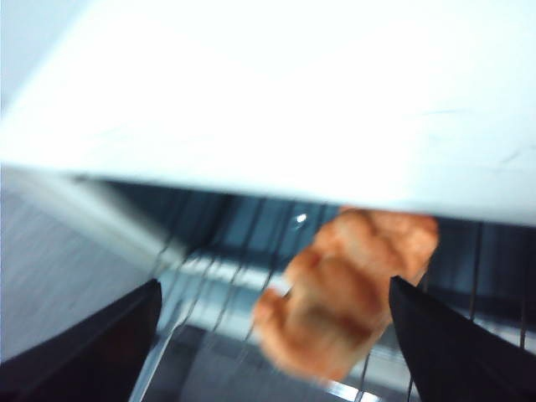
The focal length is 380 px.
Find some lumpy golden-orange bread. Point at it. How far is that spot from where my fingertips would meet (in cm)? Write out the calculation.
Where the fingertips would meet: at (277, 290), depth ~ 12.3 cm
Lumpy golden-orange bread: at (316, 330), depth ~ 17.1 cm
Forward = object depth - fingertip depth = 17.1 - 12.3 = 4.8 cm
Right of the fingertips ~ 1.8 cm
Down from the fingertips ~ 3.0 cm
Straight-line distance = sqrt(forward**2 + right**2 + down**2) = sqrt(4.8**2 + 1.8**2 + 3.0**2) = 5.9 cm
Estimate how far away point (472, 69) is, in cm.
10.9
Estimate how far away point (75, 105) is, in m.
0.181
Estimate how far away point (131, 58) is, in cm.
18.4
